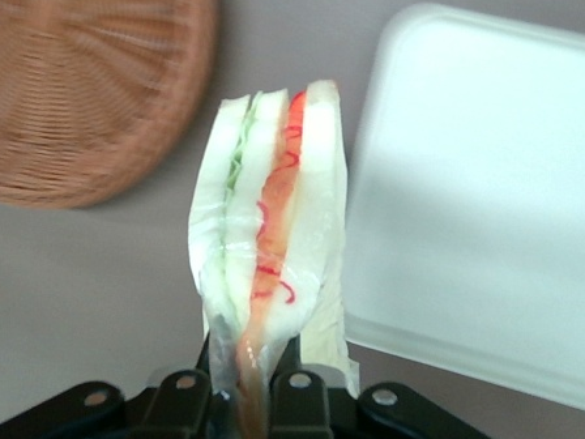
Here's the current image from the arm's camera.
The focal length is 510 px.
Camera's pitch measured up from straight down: 19 deg
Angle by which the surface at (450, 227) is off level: 1 deg
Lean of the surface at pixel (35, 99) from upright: 88 deg
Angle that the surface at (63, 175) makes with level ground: 45 deg
